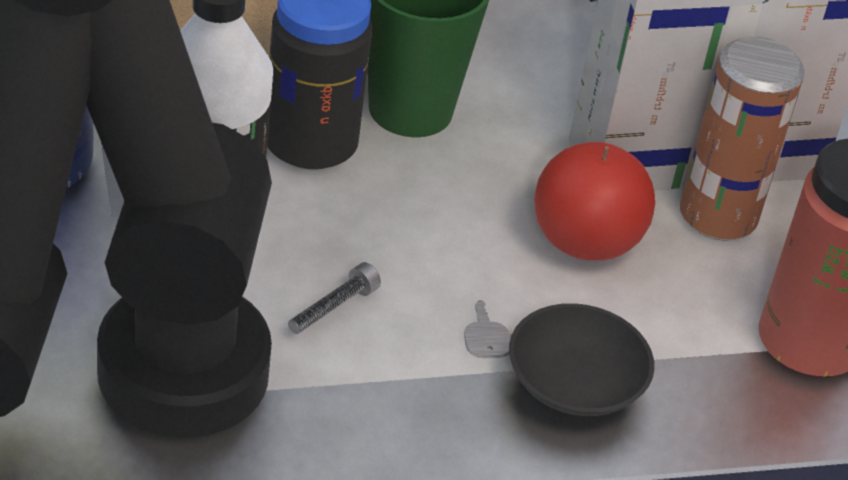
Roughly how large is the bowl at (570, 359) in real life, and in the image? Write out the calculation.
Real span ≈ 8.7 cm
Opposite edges: (510, 359), (653, 359)
Apparent span = 653 - 510 = 143 px
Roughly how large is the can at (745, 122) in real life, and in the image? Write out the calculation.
Real span ≈ 13.9 cm
Opposite edges: (712, 238), (769, 39)
Apparent span = sqrt((769 - 712)^2 + (238 - 39)^2) = 207 px
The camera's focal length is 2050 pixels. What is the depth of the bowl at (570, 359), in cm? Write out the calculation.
Distance from the camera = focal length * real span / apparent span = 2050 * 8.7 / 143 = 124.7 cm
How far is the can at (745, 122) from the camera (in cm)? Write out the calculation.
Distance from the camera = focal length * real span / apparent span = 2050 * 13.9 / 207 = 137.7 cm
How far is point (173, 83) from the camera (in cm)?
103.3
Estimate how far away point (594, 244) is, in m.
1.277
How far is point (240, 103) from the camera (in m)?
1.185
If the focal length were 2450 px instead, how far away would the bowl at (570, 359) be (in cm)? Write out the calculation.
Distance from the camera = focal length * real span / apparent span = 2450 * 8.7 / 143 = 149.1 cm
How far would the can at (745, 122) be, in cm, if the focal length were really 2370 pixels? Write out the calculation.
Distance from the camera = focal length * real span / apparent span = 2370 * 13.9 / 207 = 159.1 cm
